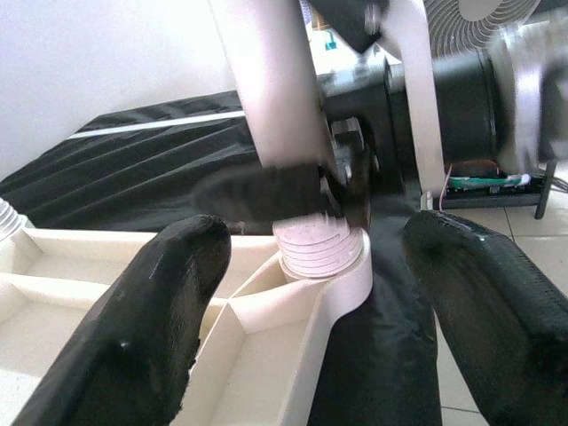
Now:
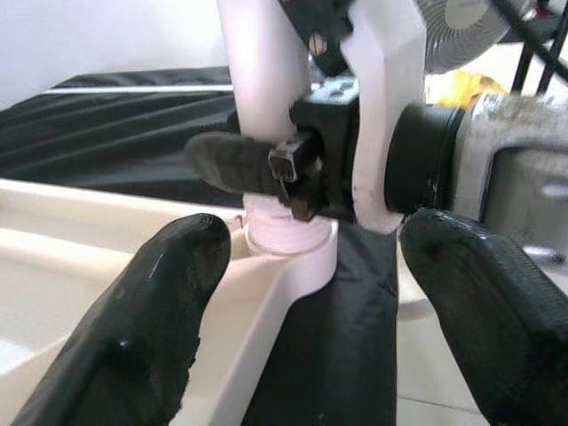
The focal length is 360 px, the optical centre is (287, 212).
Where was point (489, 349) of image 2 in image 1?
on the gripper
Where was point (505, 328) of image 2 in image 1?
on the gripper
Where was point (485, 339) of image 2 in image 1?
on the gripper
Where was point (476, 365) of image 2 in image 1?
on the gripper
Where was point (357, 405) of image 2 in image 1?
out of view
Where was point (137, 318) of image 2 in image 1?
on the gripper
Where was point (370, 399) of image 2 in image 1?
out of view
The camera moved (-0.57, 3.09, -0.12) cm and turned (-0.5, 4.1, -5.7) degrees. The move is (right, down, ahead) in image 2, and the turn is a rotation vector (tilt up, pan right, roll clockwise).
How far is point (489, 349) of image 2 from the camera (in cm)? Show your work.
In image 1: it moves with the camera, so can't triangulate
Estimated depth ≈ 6.6 cm
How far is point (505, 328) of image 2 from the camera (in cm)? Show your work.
In image 1: it moves with the camera, so can't triangulate
Estimated depth ≈ 6.3 cm
